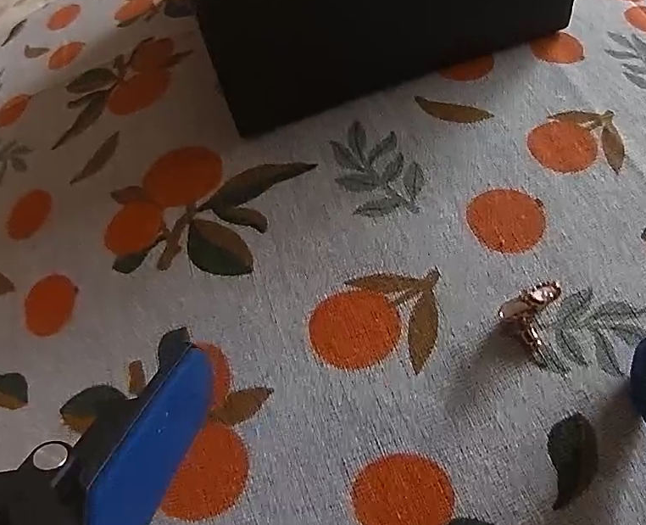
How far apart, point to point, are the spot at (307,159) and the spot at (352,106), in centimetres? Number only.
2.5
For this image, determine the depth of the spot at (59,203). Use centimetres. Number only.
16.6
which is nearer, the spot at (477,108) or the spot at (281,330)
spot at (281,330)
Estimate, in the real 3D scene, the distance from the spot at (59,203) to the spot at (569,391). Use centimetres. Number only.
16.7
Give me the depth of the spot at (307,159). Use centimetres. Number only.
15.5
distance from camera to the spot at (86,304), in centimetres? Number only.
14.3
